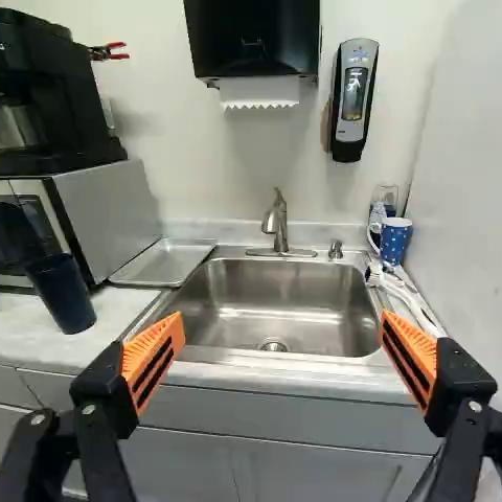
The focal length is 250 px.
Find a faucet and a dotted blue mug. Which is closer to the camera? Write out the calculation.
Faucet: at (273, 224), depth ≈ 65.5 cm
Dotted blue mug: at (396, 229), depth ≈ 75.7 cm
Depths: 65.5 < 75.7
Closer: faucet
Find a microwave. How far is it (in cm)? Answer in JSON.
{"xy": [92, 213], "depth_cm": 66.2}
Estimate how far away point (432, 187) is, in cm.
66.2
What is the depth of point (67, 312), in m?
0.541
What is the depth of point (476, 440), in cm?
9.1
